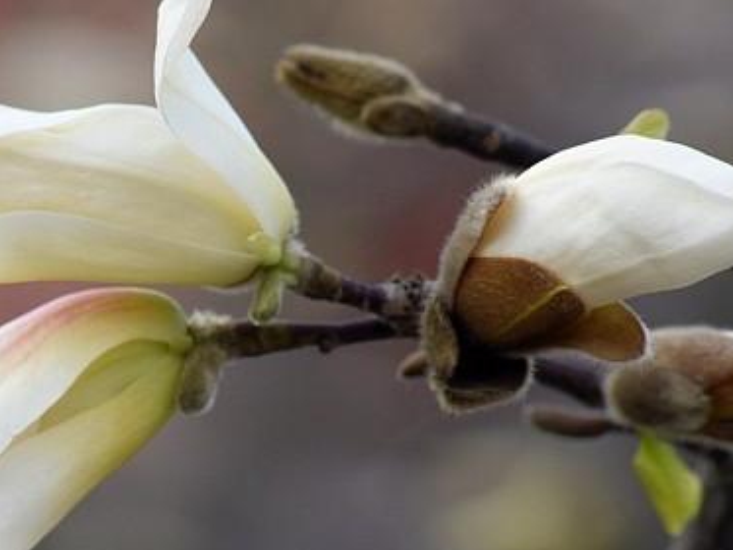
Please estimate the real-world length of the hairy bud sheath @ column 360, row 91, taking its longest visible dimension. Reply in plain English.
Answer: Estimated 26 mm.
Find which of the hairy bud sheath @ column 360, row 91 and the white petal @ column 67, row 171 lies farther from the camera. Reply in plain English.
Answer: the hairy bud sheath
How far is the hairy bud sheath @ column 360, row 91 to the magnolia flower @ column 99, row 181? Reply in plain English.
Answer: About 67 mm apart.
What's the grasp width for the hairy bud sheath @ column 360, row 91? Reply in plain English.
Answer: Looks like 13 mm.
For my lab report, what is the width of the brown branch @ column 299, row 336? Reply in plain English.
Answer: 3 mm or so.
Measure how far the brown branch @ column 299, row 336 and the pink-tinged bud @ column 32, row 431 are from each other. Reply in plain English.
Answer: Somewhere around 38 mm.
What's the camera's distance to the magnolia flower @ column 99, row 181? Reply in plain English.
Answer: Close to 226 mm.
